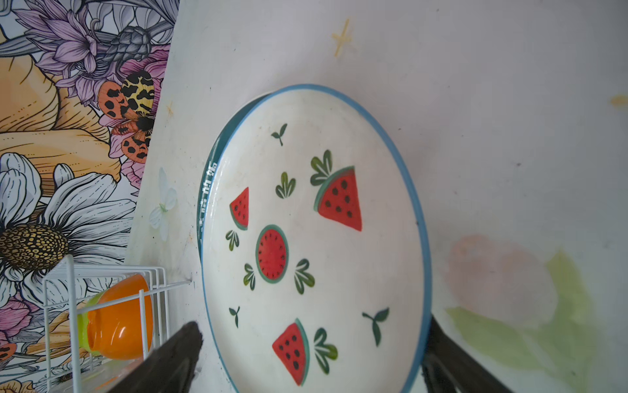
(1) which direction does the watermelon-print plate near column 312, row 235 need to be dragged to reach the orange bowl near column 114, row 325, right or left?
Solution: Left
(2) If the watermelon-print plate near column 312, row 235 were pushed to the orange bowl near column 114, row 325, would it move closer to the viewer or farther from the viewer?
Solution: Farther
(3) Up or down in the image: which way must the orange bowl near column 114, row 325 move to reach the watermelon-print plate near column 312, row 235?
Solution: Up
